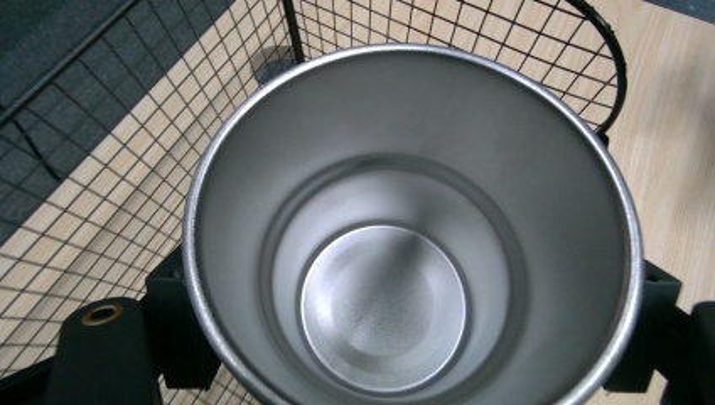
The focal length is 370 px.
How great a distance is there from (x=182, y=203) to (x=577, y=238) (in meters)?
0.288

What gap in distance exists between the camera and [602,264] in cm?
6.3

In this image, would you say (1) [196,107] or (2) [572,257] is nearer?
(2) [572,257]

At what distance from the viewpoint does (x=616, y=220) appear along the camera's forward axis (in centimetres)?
6.2

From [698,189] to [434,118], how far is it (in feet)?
1.069

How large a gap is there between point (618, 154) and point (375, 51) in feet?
1.033

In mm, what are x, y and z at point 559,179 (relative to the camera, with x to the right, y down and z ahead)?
(40, -4, 72)

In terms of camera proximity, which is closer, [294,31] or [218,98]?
[294,31]

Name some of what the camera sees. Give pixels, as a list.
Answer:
- cup (405,228)
- basket mesh (108,152)

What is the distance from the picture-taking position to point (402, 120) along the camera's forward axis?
8.6cm

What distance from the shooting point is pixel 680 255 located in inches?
10.54

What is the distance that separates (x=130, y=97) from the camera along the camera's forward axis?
1.061m

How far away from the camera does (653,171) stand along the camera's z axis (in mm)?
295

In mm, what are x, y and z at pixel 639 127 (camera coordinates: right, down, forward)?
(244, -64, 311)

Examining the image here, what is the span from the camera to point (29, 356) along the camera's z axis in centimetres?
24.9

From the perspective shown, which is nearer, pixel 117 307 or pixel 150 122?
pixel 117 307

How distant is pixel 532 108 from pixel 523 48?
33.1cm

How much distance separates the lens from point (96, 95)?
108.4cm
